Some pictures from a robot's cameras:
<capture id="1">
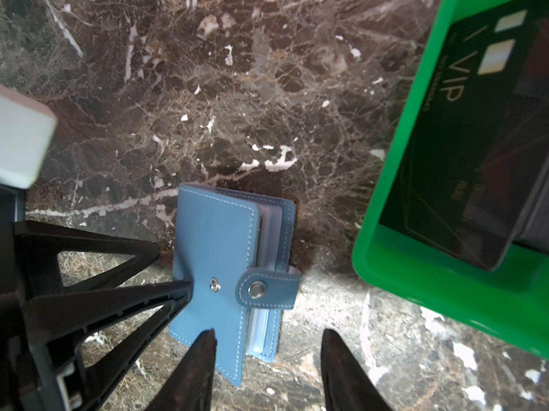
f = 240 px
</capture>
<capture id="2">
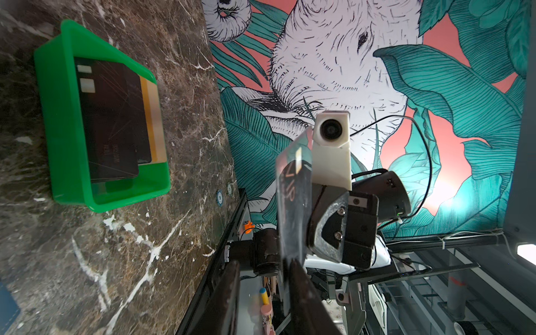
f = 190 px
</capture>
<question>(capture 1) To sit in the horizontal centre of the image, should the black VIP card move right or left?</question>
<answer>Left</answer>
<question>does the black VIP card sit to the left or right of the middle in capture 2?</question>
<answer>Left</answer>
